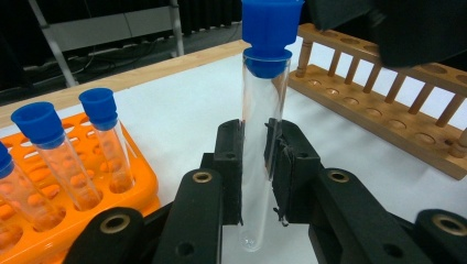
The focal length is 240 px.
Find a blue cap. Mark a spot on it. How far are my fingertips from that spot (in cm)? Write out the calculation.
Where the fingertips would meet: pixel (255, 146), depth ≈ 11.2 cm
Blue cap: pixel (96, 98), depth ≈ 12.2 cm
Ahead = object depth - fingertip depth = 12.2 - 11.2 = 1.0 cm
Right of the fingertips ≈ -8.1 cm
Down from the fingertips ≈ -2.4 cm
Straight-line distance = sqrt(ahead^2 + right^2 + down^2) = sqrt(1.0^2 + (-8.1)^2 + (-2.4)^2) = 8.5 cm
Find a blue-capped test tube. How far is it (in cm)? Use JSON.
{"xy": [36, 119], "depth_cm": 10.5}
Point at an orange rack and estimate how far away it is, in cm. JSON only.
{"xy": [41, 248], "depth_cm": 13.5}
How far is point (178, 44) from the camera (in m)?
1.711
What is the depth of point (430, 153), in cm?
24.6
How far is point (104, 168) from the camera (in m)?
0.178
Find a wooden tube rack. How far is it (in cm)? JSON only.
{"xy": [422, 134], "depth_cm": 26.6}
